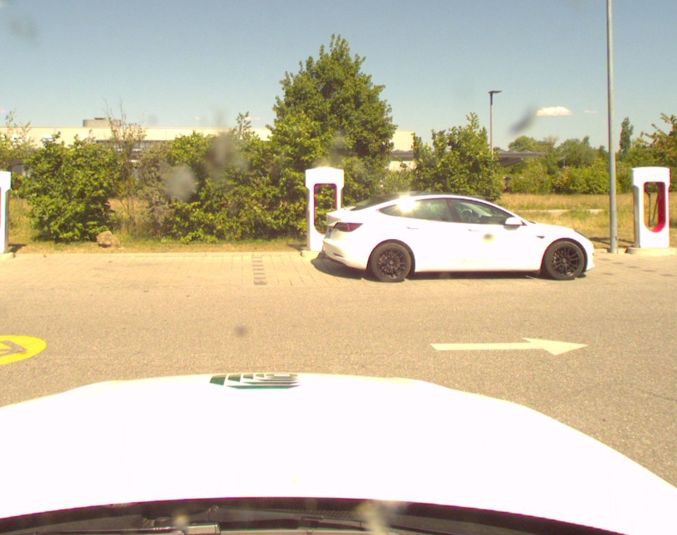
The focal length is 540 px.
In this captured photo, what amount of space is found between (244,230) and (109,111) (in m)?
4.66

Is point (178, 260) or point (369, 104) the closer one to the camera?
point (178, 260)

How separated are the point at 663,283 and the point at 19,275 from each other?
10482 millimetres

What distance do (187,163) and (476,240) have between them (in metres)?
7.43

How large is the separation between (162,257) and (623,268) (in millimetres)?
8704

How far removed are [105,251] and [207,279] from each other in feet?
12.0

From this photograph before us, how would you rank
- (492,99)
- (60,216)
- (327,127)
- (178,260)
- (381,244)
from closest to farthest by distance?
(381,244) < (178,260) < (60,216) < (327,127) < (492,99)

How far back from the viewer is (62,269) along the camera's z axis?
933cm

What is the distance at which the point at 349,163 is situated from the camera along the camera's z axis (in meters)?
15.7

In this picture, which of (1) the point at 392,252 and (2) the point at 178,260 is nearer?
(1) the point at 392,252

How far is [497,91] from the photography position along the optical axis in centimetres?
2330

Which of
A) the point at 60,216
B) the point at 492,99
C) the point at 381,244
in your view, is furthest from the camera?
the point at 492,99

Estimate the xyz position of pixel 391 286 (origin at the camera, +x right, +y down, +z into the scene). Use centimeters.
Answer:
(73, 25, 873)

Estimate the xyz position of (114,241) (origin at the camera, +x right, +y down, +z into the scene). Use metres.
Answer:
(-5.15, -0.52, 11.81)

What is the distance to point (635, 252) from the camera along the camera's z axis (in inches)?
502

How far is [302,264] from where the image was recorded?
10.6 meters

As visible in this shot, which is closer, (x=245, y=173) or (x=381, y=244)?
(x=381, y=244)

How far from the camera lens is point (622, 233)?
597 inches

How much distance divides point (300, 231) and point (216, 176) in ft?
8.41

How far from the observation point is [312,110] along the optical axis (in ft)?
52.2

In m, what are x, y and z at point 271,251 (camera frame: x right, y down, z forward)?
(-1.49, -0.32, 11.51)

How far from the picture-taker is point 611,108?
12.3 meters

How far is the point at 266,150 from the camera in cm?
1302
